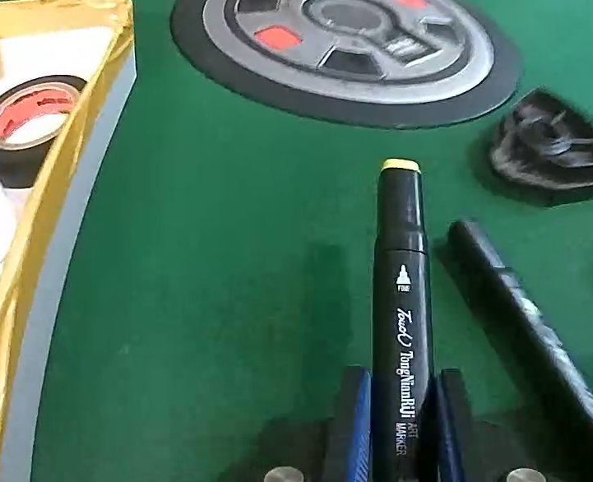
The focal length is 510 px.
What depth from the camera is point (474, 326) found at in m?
0.18

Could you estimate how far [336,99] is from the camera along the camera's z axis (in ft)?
0.84

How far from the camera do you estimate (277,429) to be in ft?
0.49

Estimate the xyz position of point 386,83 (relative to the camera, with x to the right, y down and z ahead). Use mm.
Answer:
(48, -88, 269)

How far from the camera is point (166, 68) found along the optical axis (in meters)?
0.26

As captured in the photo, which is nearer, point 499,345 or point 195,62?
point 499,345

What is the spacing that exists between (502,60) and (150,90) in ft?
0.75

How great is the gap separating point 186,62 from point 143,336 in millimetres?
164

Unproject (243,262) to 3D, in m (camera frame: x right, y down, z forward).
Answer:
(-0.020, 0.008, 0.187)

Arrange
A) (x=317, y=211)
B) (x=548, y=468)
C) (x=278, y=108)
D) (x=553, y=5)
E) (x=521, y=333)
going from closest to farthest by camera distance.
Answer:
(x=548, y=468) → (x=521, y=333) → (x=317, y=211) → (x=278, y=108) → (x=553, y=5)

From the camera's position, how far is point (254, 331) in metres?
0.17

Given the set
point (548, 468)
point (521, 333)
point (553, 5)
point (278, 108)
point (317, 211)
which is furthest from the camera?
point (553, 5)

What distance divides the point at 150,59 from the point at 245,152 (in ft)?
0.32

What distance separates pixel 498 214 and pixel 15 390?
20.3 centimetres

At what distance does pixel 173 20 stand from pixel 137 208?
15.9cm

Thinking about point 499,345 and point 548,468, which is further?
point 499,345

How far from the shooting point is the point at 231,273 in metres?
0.18

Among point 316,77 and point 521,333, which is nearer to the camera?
point 521,333

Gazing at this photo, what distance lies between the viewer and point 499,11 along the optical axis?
366 mm

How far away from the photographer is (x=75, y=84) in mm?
217

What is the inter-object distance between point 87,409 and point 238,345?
0.06 m

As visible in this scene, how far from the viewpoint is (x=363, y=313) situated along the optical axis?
0.18 metres

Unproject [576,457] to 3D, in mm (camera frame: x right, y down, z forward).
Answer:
(95, 77, 145)
